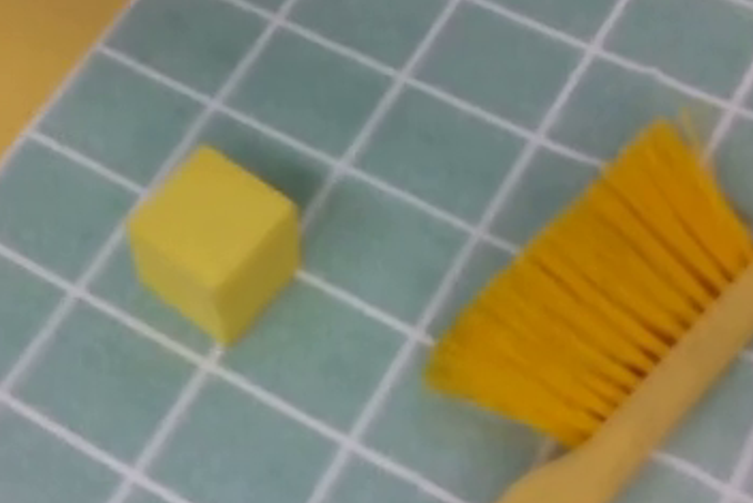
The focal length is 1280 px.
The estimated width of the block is five centimetres.
